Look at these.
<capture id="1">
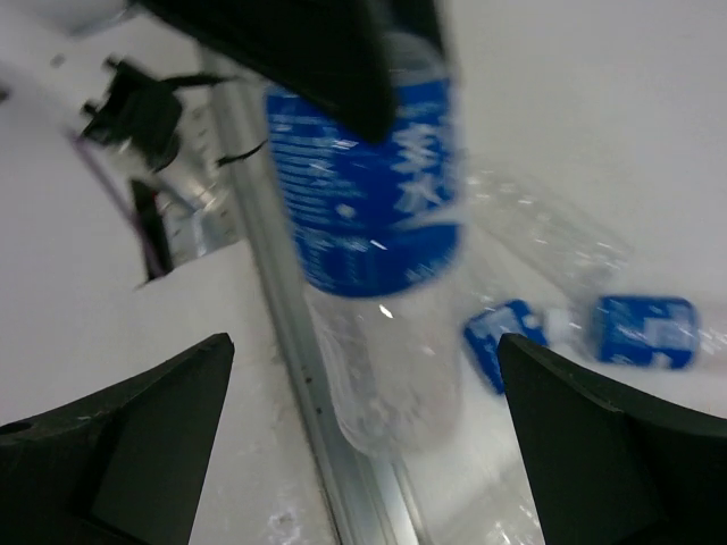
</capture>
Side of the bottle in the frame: right.
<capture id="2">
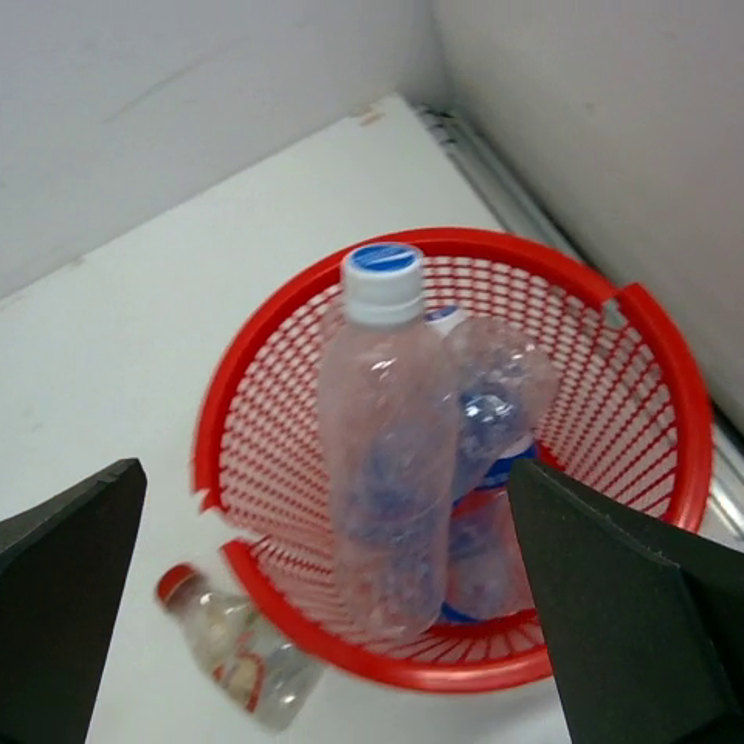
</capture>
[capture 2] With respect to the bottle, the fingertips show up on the right side of the frame.
